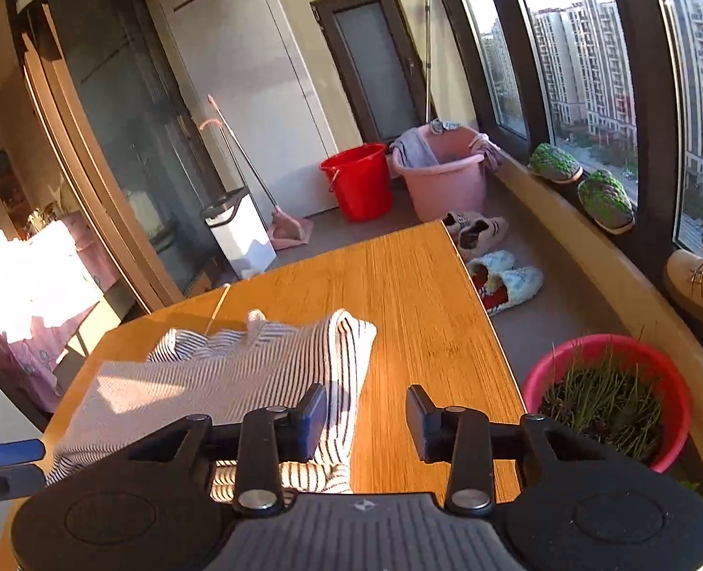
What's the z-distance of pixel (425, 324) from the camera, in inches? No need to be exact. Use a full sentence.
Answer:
In this image, the depth of pixel (425, 324) is roughly 11 inches.
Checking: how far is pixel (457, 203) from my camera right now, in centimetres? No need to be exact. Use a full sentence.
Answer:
Measured from the camera, pixel (457, 203) is 144 centimetres away.
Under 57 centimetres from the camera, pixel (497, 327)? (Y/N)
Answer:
N
